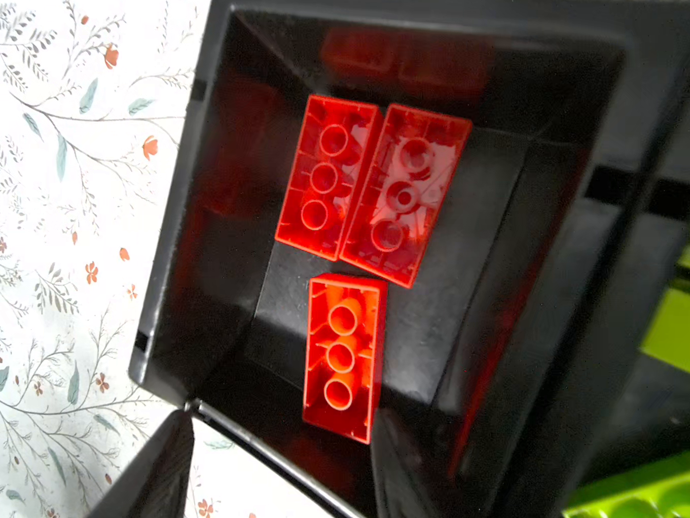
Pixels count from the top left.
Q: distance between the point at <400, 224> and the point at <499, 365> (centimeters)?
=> 6.5 centimeters.
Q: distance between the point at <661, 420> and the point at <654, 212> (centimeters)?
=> 10.4 centimeters.
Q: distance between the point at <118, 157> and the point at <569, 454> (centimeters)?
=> 26.4 centimeters.
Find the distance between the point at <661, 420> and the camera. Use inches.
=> 5.8 inches.
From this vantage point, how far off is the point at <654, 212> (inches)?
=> 3.1 inches.
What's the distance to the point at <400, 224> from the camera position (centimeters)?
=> 14.2 centimeters.
